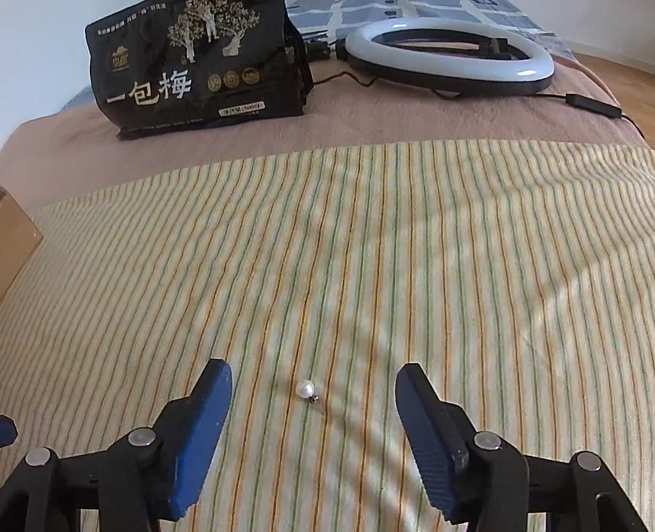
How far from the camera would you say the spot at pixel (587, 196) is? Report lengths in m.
Around 0.211 metres
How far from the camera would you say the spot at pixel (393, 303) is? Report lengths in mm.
Around 191 millimetres
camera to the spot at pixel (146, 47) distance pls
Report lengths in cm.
Around 29.5 centimetres
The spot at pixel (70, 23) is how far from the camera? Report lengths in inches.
Around 22.6 inches
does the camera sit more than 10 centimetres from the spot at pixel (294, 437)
Yes
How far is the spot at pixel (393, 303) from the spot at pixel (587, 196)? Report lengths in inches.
Around 6.6 inches
